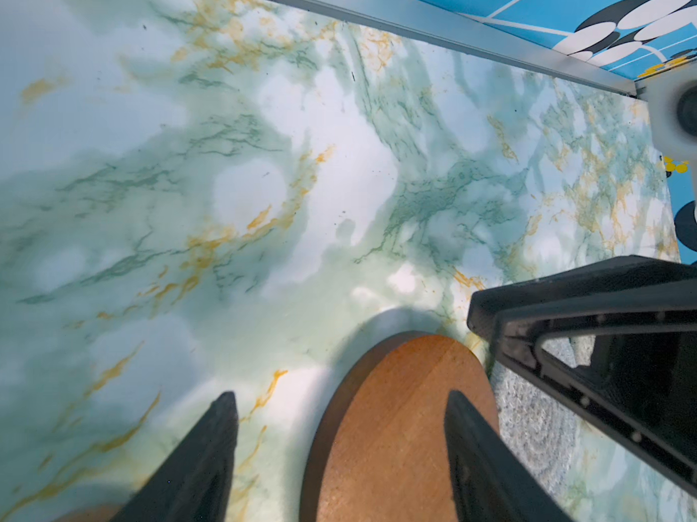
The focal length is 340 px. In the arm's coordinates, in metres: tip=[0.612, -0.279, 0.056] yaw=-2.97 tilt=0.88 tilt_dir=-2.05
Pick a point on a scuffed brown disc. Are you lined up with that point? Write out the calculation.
Scuffed brown disc: pixel (377, 489)
Going straight down, the gripper lands at: (277, 382)
Error right in the image ~ 0.040 m
Error up in the image ~ -0.040 m
Image right, in the arm's axes = (cos(yaw), sin(yaw)) = (cos(-2.97), sin(-2.97)) = (-0.985, -0.171)
Image up, in the arm's axes = (-sin(yaw), cos(yaw)) = (0.171, -0.985)
Move = error right * image right + error up * image up = 0.040 * (-0.985, -0.171) + (-0.040) * (0.171, -0.985) = (-0.046, 0.033) m
New position = tip + move = (0.612, -0.279) + (-0.046, 0.033) = (0.566, -0.246) m
Length of the move = sqrt((-0.046)**2 + 0.033**2) = 0.057 m
Lined up (within 0.02 m)? 0.057 >= 0.02, so no
